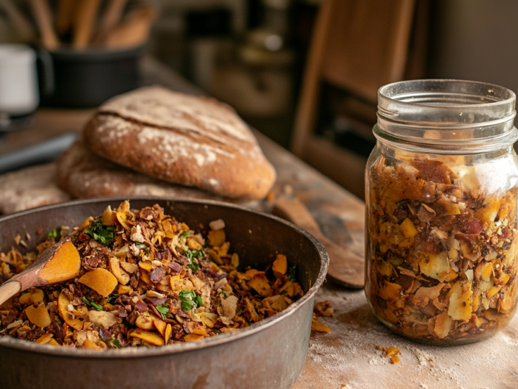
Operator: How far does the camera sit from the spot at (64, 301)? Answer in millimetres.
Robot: 462 millimetres
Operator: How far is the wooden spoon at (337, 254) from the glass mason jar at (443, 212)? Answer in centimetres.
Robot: 12.6 centimetres
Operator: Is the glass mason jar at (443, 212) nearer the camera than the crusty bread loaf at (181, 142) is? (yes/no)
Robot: yes
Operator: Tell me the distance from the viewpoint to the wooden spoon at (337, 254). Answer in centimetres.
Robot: 57.9 centimetres
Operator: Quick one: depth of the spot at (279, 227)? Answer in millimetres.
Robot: 515 millimetres
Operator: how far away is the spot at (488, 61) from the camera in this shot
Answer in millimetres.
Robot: 849 millimetres
